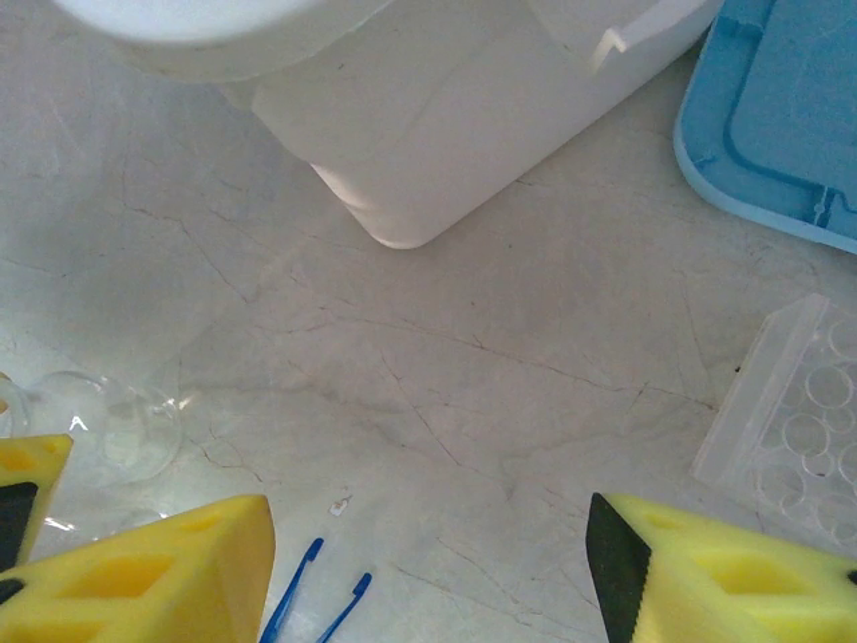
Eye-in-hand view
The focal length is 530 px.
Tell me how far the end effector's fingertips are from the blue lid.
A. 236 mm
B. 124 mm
A
